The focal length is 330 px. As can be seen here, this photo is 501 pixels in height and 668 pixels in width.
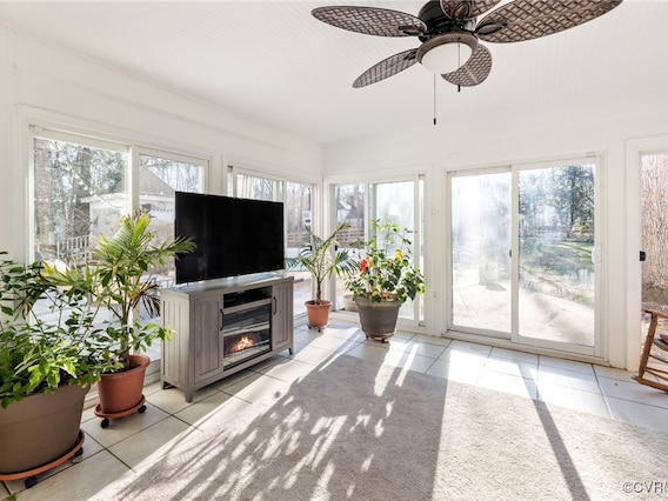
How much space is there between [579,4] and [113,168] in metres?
3.11

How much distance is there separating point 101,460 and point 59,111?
231 centimetres

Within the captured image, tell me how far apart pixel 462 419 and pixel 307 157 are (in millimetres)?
3639

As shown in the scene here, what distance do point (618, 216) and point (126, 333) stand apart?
430 cm

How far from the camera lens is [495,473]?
71.8 inches

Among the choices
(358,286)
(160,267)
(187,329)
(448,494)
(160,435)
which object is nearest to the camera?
(448,494)

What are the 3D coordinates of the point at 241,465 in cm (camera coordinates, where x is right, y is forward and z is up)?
(-52, 183, -120)

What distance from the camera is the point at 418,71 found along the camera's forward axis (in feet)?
8.79

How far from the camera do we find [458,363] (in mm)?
3305

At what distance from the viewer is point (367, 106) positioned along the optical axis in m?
3.44

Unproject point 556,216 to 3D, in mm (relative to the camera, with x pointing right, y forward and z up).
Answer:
(2343, 3611, 354)

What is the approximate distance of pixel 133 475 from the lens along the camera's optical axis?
172 centimetres

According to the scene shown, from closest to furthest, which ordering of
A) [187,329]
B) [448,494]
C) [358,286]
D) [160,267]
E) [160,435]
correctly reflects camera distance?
[448,494] < [160,435] < [187,329] < [160,267] < [358,286]

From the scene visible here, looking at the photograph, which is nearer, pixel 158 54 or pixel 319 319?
pixel 158 54

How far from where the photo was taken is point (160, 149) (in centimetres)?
289

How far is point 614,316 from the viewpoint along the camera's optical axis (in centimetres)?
330

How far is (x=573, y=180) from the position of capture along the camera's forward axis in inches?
139

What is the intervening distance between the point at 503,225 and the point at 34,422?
4.33 m

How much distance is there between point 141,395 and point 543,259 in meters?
4.00

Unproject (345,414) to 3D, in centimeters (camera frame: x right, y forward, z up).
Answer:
(7, 236, -117)

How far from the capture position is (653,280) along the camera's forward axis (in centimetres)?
332

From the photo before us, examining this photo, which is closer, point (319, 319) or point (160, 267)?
point (160, 267)

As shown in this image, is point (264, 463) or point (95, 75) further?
point (95, 75)
